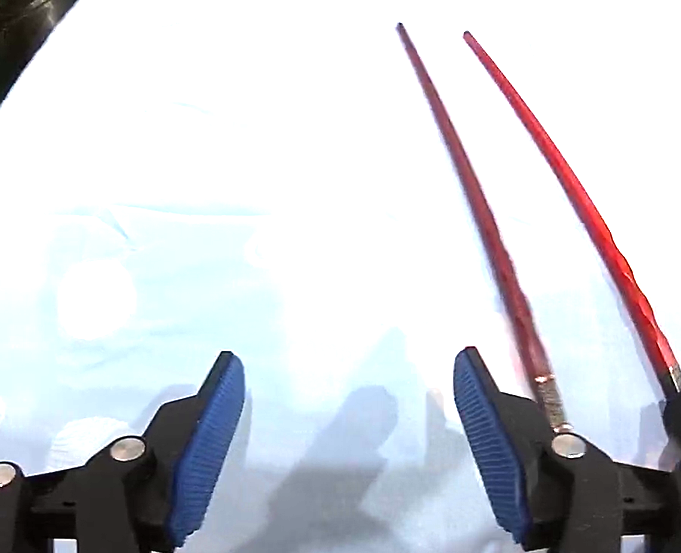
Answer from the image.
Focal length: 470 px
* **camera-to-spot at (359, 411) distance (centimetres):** 14.7
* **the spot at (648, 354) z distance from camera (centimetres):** 14.8
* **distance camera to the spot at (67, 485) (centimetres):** 7.1
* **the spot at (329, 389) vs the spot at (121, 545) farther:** spot at (329, 389)
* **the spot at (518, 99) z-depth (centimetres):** 20.3
